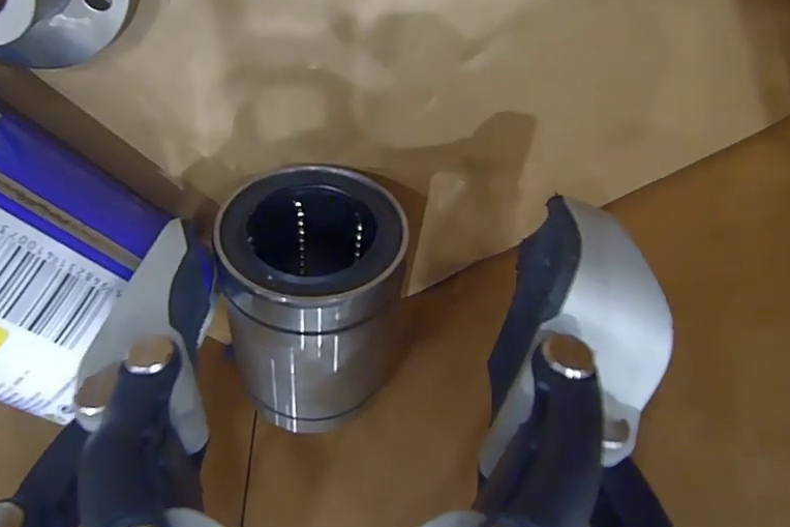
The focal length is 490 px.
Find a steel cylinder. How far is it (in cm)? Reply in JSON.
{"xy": [311, 245], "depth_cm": 13.7}
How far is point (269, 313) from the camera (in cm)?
11.4
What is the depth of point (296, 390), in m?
0.135
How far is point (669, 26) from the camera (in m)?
0.114
